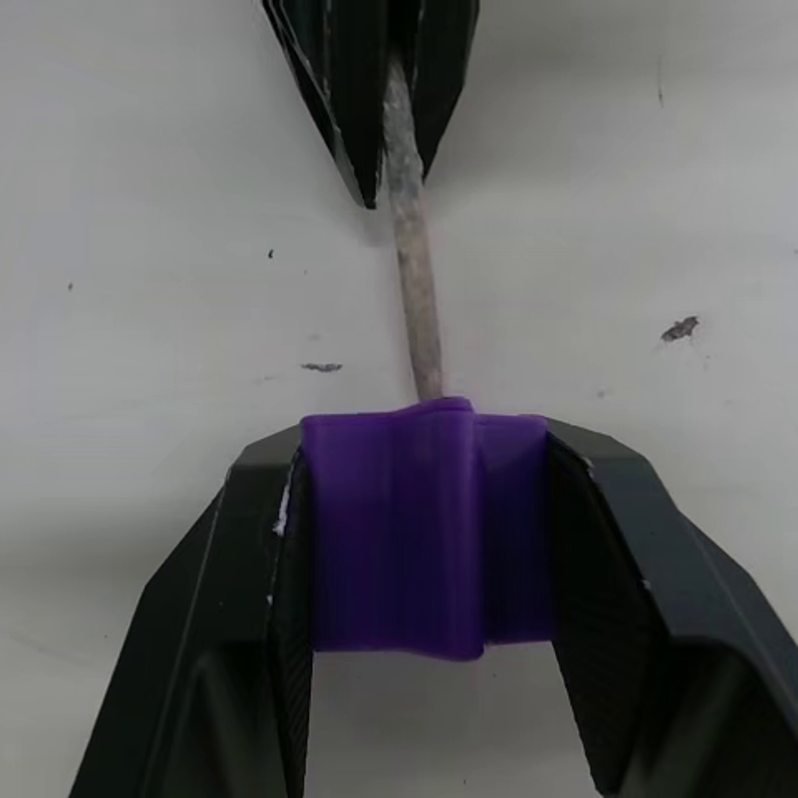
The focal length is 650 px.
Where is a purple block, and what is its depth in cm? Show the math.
Location: (429, 491)
Opposite edges: (423, 405), (429, 654)
Size in pixels = √((429 - 423)² + (654 - 405)²) = 249 px
Physical size ≈ 2.9 cm
Distance = focal length · physical size / size in pixels = 650 · 2.9 / 249 = 7.6 cm
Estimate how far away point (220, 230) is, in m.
0.109
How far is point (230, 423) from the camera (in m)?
0.102
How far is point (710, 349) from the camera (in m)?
0.110
